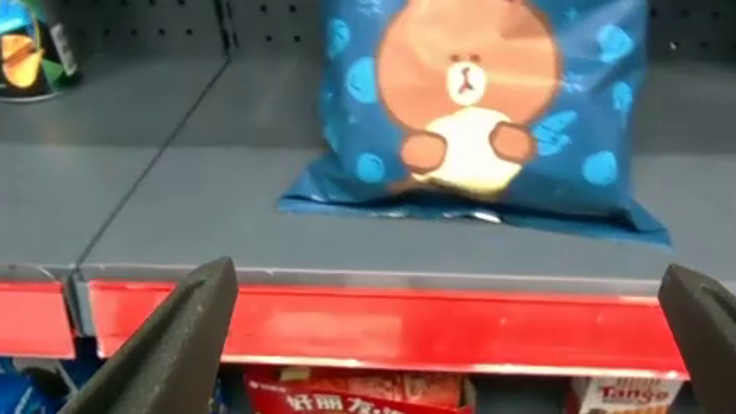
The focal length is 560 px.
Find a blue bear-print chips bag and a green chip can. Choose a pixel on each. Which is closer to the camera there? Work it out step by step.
Blue bear-print chips bag: pixel (480, 83), depth: about 27.1 cm
Green chip can: pixel (5, 24), depth: about 38.7 cm
Depths: 27.1 < 38.7
Answer: blue bear-print chips bag
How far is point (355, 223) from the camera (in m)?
0.313
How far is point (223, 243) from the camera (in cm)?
29.7
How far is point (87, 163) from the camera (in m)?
0.359
